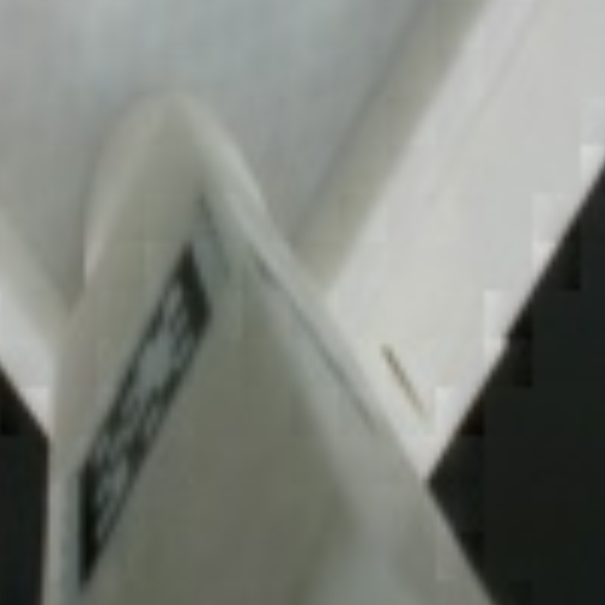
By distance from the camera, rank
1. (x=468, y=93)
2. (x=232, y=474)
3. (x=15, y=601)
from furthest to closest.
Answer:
(x=15, y=601) → (x=468, y=93) → (x=232, y=474)

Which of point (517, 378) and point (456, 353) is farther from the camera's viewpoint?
point (517, 378)

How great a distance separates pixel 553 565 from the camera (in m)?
0.218

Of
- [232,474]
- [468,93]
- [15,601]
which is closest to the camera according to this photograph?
[232,474]

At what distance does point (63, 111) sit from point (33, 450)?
1.56 inches

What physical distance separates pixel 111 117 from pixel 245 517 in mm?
119

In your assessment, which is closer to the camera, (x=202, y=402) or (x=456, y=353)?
(x=202, y=402)

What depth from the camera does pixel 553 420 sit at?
213 mm

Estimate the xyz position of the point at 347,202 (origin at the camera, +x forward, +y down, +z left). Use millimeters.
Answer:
(178, -10, -8)

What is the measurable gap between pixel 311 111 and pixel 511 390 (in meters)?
0.057

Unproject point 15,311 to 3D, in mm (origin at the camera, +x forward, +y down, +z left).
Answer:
(154, 1, 47)

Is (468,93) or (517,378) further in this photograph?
(517,378)

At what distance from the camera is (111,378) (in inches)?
4.61

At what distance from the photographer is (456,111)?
0.553 feet

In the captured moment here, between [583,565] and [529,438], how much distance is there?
0.073ft

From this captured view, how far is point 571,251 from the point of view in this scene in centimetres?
20.7

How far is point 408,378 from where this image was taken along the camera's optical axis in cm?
17.4

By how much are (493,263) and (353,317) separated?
0.084 ft

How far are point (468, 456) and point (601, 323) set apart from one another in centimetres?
3.2

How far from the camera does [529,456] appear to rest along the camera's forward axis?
0.213 m

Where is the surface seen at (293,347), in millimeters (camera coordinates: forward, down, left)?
(78, 2, 1)

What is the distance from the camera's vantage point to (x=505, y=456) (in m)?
0.211

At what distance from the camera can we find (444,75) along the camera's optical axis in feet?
0.551
